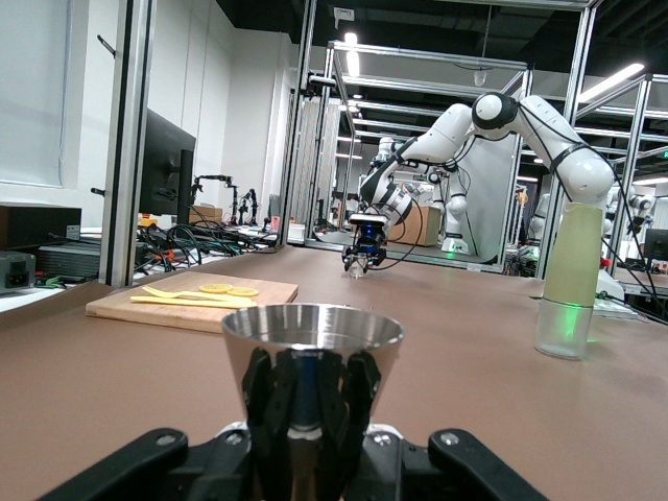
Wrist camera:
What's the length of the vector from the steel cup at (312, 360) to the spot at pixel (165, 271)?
89.8 cm
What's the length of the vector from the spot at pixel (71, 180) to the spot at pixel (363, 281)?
276.3 cm
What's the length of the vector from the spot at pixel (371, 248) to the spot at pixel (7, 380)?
94.4 cm
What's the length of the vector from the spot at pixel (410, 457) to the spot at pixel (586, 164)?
110.6 cm
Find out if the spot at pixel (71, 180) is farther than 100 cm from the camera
Yes
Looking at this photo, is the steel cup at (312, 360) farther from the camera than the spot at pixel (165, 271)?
No
